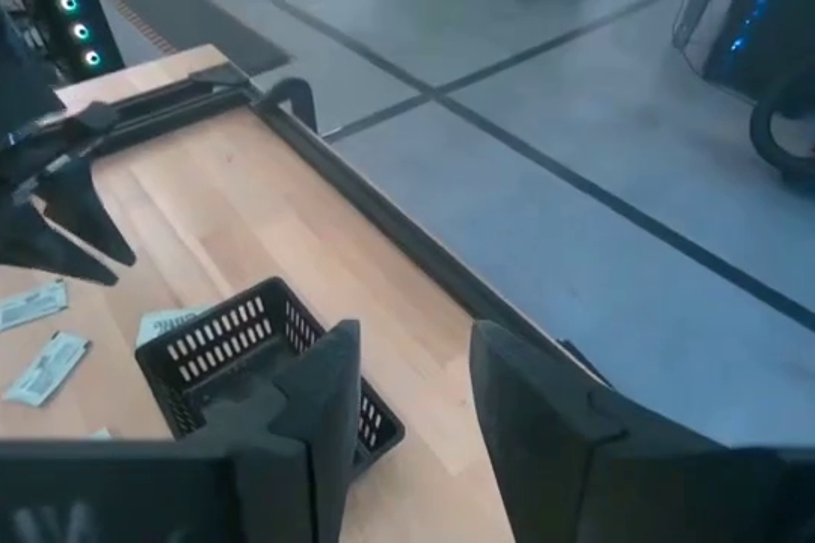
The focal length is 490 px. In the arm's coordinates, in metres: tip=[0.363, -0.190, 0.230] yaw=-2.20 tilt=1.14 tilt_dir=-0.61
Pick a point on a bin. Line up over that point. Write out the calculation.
Bin: at (249, 355)
Spot straight below the gripper: below the image
Offset right in the image ≈ -0.109 m
Offset up in the image ≈ 0.158 m
Image right, in the arm's axes = (cos(yaw), sin(yaw)) = (cos(-2.20), sin(-2.20)) = (-0.589, -0.808)
Image up, in the arm's axes = (-sin(yaw), cos(yaw)) = (0.808, -0.589)
Move = offset right · image right + offset up · image up = -0.109 · (-0.589, -0.808) + 0.158 · (0.808, -0.589) = (0.192, -0.005) m
New position = tip + move = (0.363, -0.190) + (0.192, -0.005) = (0.555, -0.195) m
Distance to move = √(0.192² + (-0.005)²) = 0.192 m
Lined up before the move (within 0.02 m)? 0.192 ≥ 0.02, so no
